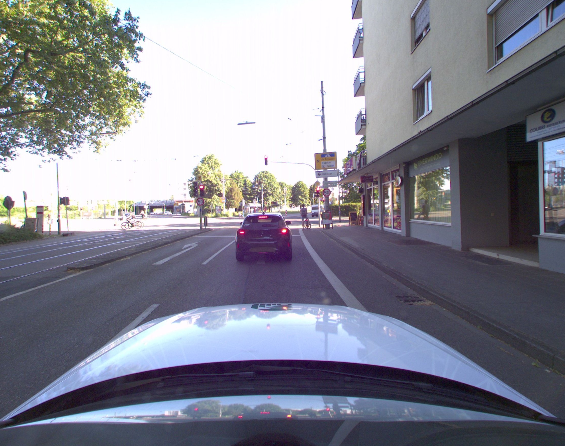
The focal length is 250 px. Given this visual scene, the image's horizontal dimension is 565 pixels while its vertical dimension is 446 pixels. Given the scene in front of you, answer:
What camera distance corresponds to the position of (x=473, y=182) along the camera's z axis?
7.31m

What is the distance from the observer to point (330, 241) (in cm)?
1141

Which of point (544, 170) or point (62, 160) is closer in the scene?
point (544, 170)

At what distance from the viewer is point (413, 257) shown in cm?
683

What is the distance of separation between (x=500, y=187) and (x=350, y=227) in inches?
388

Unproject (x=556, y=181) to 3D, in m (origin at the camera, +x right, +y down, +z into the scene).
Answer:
(5.14, -0.78, 4.95)

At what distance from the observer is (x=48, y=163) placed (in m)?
19.2

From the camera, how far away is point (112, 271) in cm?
619

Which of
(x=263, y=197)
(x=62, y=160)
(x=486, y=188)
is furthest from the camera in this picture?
(x=263, y=197)

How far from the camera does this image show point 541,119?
16.1ft

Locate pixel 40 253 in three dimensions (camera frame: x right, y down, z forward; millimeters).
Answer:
(-9267, 1167, 8958)

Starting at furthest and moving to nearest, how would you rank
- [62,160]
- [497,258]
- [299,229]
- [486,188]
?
[62,160] > [299,229] > [486,188] > [497,258]

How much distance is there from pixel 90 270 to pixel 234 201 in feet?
187

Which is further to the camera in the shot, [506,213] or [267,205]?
[267,205]

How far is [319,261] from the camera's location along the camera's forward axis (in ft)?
23.8

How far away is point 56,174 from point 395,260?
24028 mm

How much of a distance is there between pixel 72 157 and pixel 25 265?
60.8 feet

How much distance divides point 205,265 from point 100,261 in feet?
10.1

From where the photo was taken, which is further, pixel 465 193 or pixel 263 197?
pixel 263 197

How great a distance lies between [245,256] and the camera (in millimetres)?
7504

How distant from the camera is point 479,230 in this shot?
24.2 feet

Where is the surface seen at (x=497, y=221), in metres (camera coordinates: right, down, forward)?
(6.02, -0.05, 7.34)

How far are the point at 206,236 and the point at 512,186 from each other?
13210 mm
